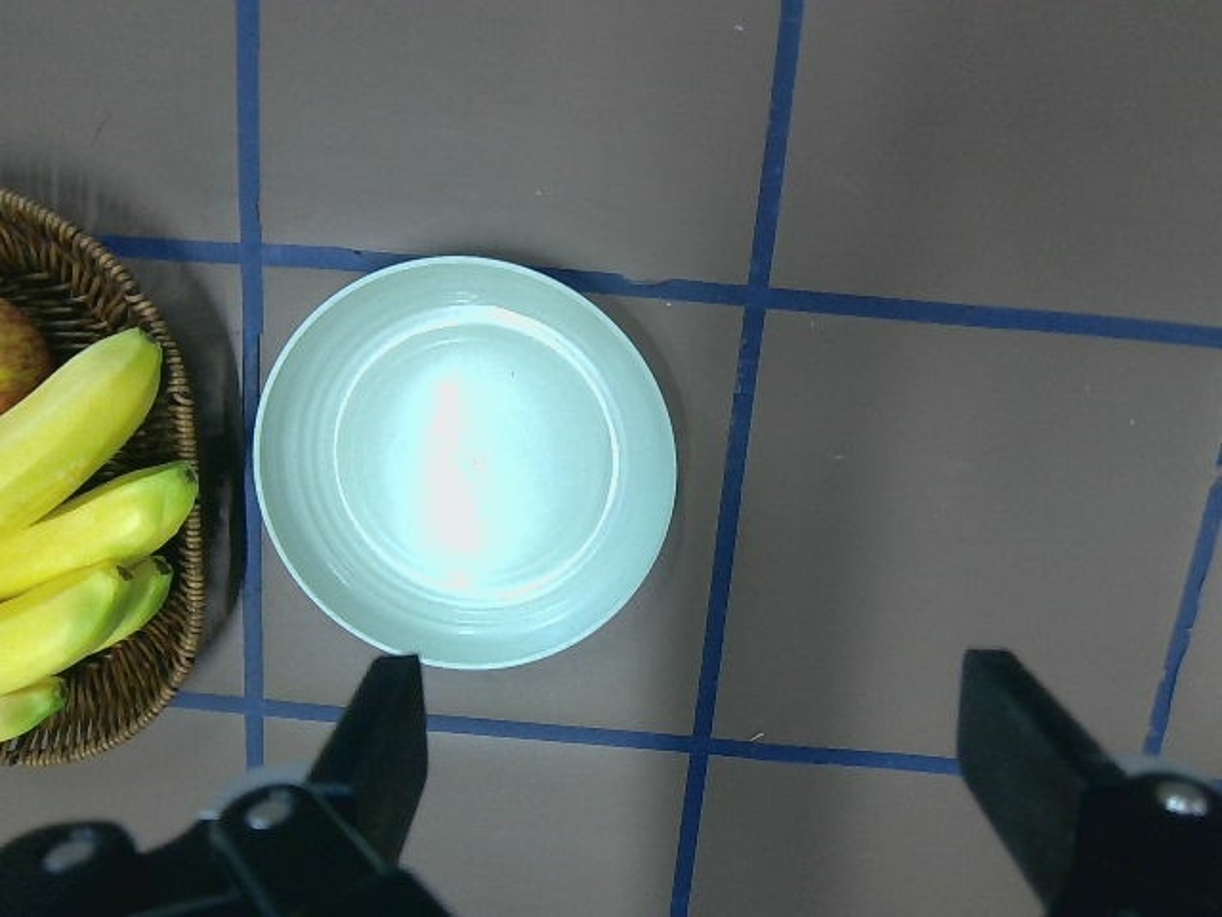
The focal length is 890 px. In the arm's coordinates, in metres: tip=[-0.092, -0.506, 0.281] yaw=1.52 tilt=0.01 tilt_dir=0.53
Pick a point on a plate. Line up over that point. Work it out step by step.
Plate: at (464, 440)
Where the gripper would land: (661, 420)
Gap right in the picture ≈ -0.095 m
Gap up in the picture ≈ -0.012 m
Picture right, in the arm's axes = (cos(yaw), sin(yaw)) = (cos(1.52), sin(1.52)) = (0.051, 0.999)
Picture up, in the arm's axes = (-sin(yaw), cos(yaw)) = (-0.999, 0.051)
Move = gap right × picture right + gap up × picture up = -0.095 × (0.051, 0.999) + (-0.012) × (-0.999, 0.051) = (0.007, -0.096) m
New position = tip + move = (-0.092, -0.506) + (0.007, -0.096) = (-0.085, -0.602) m
Distance to move = √(0.007² + (-0.096)²) = 0.096 m
Already lined up (within 0.02 m)? 0.096 ≥ 0.02, so no
